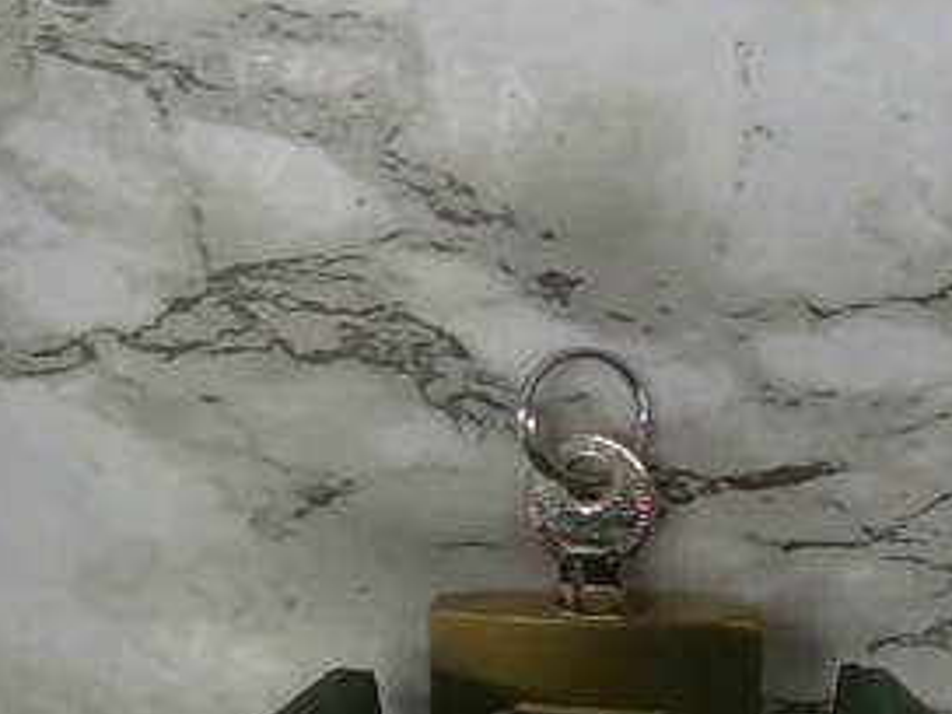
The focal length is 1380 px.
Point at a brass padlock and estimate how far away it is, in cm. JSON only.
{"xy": [596, 708], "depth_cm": 14.9}
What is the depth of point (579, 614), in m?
0.150
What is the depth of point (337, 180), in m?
0.148
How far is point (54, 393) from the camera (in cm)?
15.3
